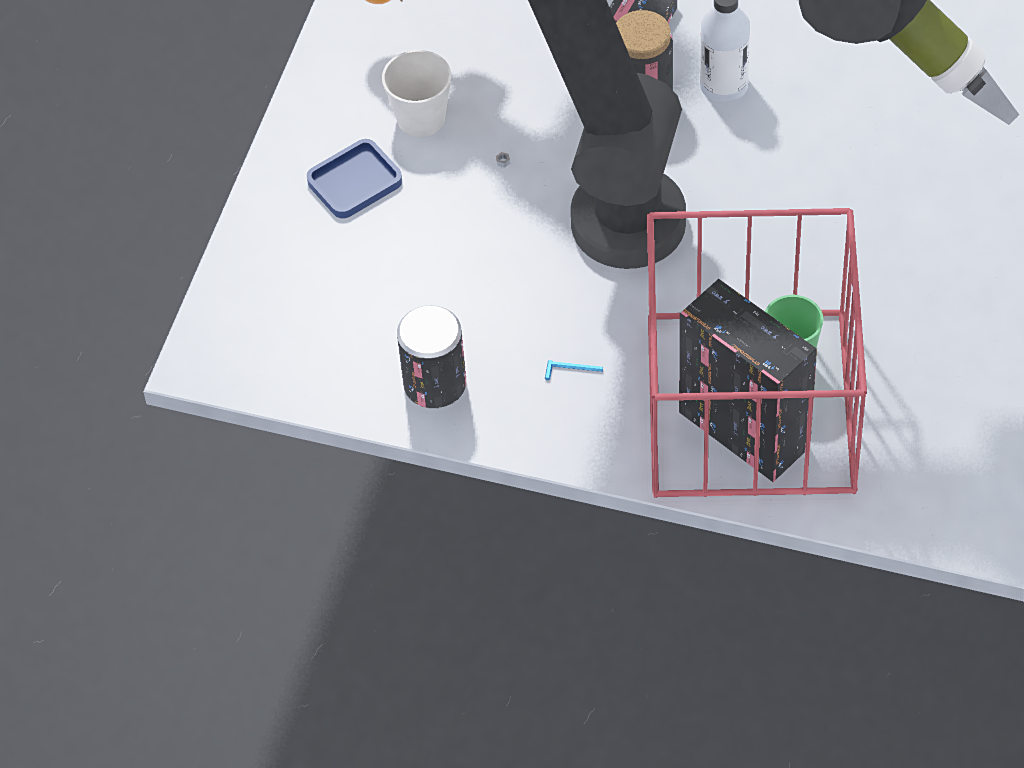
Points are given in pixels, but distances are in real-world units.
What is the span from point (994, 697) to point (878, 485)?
29.66 inches

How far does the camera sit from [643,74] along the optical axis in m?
3.459

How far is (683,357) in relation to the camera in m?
3.348

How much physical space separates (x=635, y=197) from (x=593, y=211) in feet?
0.398

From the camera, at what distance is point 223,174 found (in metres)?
4.599

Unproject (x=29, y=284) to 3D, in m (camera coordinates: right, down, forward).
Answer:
(-0.727, -0.150, 4.494)

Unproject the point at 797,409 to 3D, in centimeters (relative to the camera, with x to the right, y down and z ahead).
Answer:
(31.7, 2.8, 331.2)

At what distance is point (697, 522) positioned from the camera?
3380 millimetres

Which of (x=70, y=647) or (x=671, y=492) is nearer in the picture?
(x=671, y=492)

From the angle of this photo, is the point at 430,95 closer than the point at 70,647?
Yes

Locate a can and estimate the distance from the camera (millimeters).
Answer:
(432, 356), 3376 millimeters

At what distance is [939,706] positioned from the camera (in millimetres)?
4021

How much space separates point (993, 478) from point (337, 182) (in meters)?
0.884

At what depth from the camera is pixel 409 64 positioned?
368.4 centimetres

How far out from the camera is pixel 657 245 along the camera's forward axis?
11.630 feet

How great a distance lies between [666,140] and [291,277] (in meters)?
0.489

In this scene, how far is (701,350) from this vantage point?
3306 mm

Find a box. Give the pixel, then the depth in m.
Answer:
(745, 363), 3.250 m
